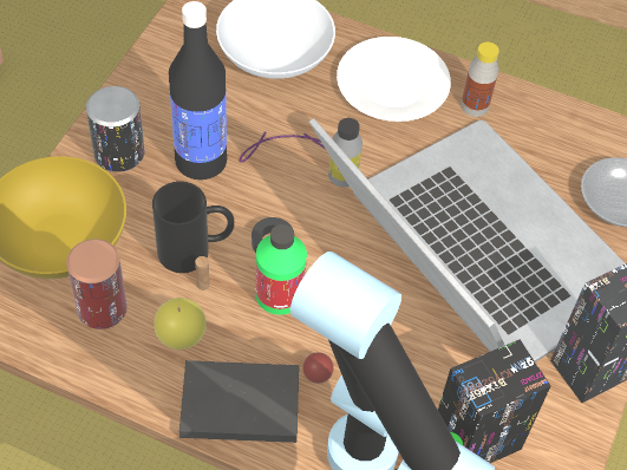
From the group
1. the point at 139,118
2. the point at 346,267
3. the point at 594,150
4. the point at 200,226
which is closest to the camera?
the point at 346,267

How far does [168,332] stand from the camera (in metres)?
1.481

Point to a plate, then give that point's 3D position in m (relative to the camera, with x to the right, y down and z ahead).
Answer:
[393, 78], at (0.124, -0.242, 1.809)

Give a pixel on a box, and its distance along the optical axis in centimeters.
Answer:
[608, 331], 137.9 centimeters

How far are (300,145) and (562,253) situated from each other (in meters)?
0.410

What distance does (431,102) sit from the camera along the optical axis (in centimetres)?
177.4

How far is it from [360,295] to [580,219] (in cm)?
76.5

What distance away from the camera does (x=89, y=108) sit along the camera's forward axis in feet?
5.275

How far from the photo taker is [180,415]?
4.828ft

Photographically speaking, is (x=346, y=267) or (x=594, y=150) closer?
(x=346, y=267)

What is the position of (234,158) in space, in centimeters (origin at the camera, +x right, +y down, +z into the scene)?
(-11.6, -11.2, 170.9)

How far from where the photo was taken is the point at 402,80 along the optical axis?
180.8cm

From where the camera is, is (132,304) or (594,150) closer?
(132,304)

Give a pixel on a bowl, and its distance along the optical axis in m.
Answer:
(275, 32), 1.854 m

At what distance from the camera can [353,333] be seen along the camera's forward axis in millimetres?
978

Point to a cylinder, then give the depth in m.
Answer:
[202,273], 1.543 m

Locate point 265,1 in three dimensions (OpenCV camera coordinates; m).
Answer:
(-0.077, -0.371, 1.854)

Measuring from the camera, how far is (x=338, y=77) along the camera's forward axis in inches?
70.43

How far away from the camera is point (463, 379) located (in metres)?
1.326

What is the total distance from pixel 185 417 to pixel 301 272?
0.769 ft

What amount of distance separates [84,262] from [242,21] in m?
0.569
